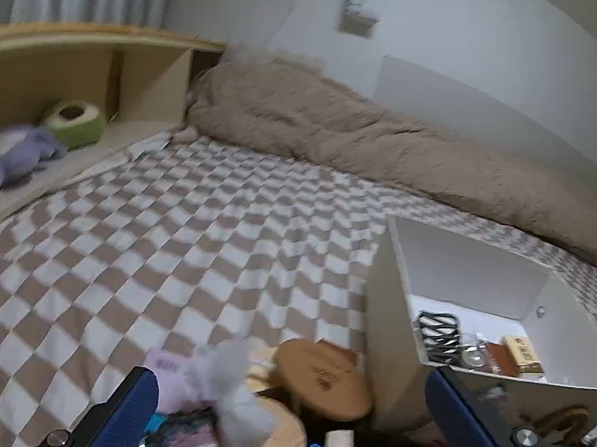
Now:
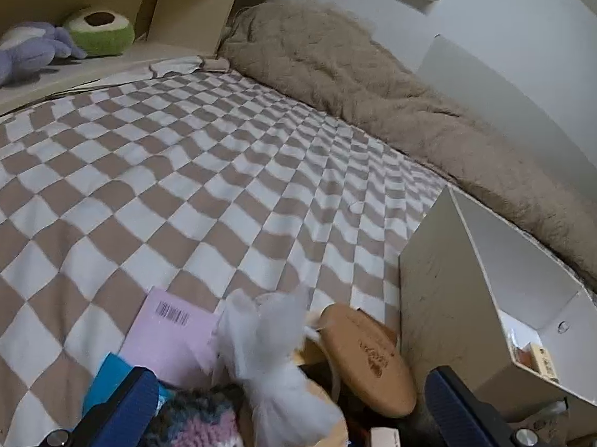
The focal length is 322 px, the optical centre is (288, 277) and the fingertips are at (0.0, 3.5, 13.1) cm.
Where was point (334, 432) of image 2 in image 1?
[289, 435]
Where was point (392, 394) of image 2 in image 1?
[341, 402]
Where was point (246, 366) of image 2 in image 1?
[209, 391]
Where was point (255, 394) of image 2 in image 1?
[218, 410]
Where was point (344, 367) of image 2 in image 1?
[292, 386]
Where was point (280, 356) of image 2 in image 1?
[233, 383]
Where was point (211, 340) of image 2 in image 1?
[187, 379]
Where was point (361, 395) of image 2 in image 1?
[311, 406]
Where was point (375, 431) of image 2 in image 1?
[330, 433]
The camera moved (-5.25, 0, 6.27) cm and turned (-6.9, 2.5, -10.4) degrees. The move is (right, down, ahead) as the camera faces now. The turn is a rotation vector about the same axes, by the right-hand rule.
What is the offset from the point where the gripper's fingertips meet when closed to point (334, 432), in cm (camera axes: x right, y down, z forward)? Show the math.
Match in image 1: (289, 435)
Lens distortion: too large to triangulate
Depth: about 16.9 cm
Right of the camera: about 2.7 cm
Down from the camera: about 8.9 cm
Offset = (right, down, depth) - fingertips = (2.7, 8.9, 16.9) - (0.0, 3.5, 13.1) = (2.7, 5.4, 3.8) cm
Between the fingers? no
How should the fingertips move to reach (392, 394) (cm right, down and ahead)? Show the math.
Match in image 1: (341, 402)
Lens distortion: too large to triangulate
Depth: about 19.0 cm
Right of the camera: about 6.7 cm
Down from the camera: about 7.5 cm
Offset = (right, down, depth) - fingertips = (6.7, 7.5, 19.0) - (0.0, 3.5, 13.1) = (6.7, 4.0, 5.9) cm
Between the fingers? no
